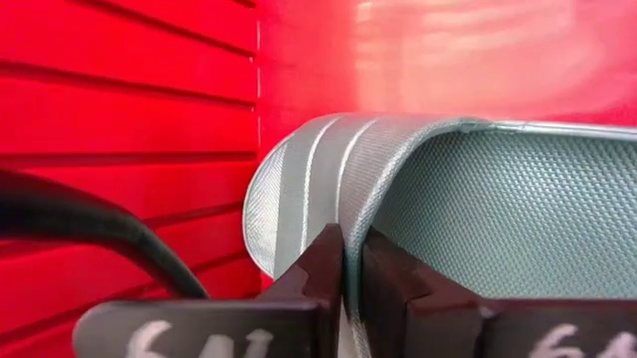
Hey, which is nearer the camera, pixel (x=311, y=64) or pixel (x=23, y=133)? pixel (x=23, y=133)
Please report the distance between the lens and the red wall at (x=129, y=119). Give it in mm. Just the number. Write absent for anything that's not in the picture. 146
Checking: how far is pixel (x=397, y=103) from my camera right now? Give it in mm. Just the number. 177
